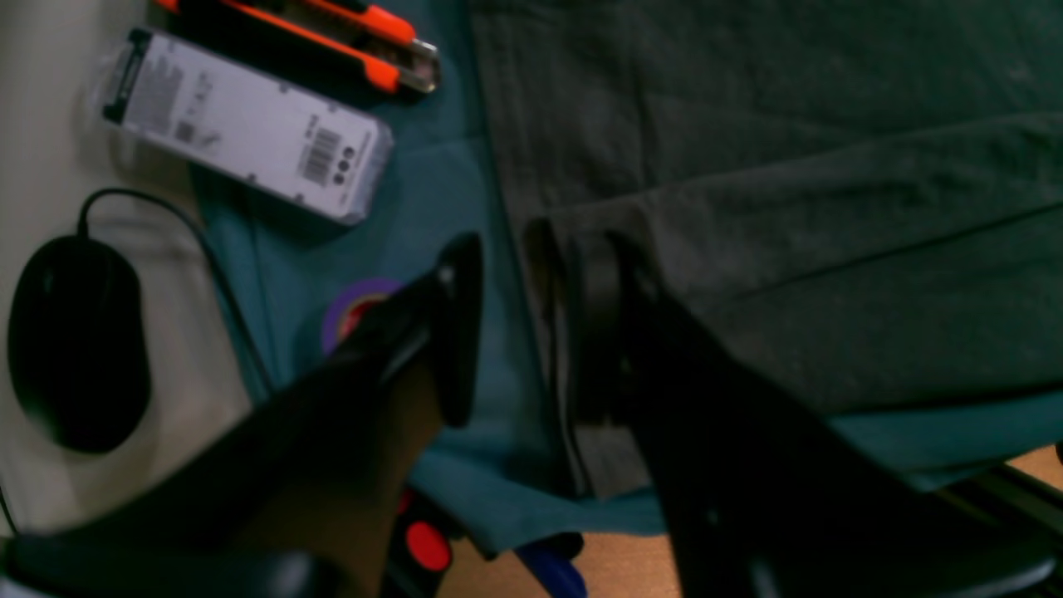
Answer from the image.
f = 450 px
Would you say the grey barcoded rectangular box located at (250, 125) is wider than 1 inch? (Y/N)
Y.
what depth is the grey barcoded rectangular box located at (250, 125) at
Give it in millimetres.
197
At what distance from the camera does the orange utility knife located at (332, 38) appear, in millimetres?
199
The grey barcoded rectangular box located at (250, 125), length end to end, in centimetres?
13.7
